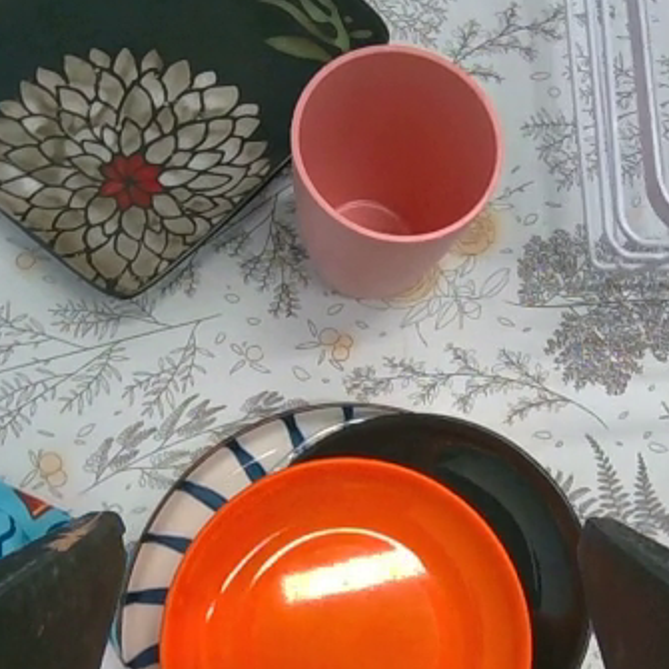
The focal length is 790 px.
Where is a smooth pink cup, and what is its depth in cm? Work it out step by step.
Position in the image: (398, 136)
Edges: (396, 44), (396, 294)
Apparent span = 294 - 44 = 250 px
Actual span ≈ 10.2 cm
Depth = focal length * actual span / apparent span = 790 * 10.2 / 250 = 32.2 cm
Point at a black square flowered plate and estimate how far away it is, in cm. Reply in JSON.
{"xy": [108, 92], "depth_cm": 37.6}
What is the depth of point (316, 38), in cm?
38.4
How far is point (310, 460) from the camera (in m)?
0.337
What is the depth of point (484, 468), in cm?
33.5
